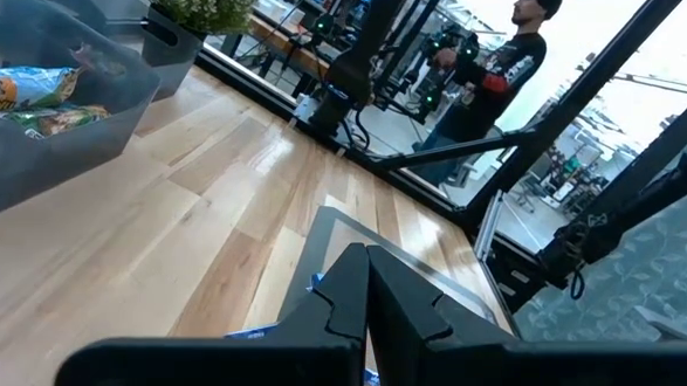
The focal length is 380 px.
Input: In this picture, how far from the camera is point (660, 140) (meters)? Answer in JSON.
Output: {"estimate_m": 0.772}
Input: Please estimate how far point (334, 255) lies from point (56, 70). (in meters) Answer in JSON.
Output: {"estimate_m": 0.326}
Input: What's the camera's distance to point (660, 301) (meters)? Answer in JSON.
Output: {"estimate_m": 2.294}
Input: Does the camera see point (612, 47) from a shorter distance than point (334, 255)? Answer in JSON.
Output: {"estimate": false}
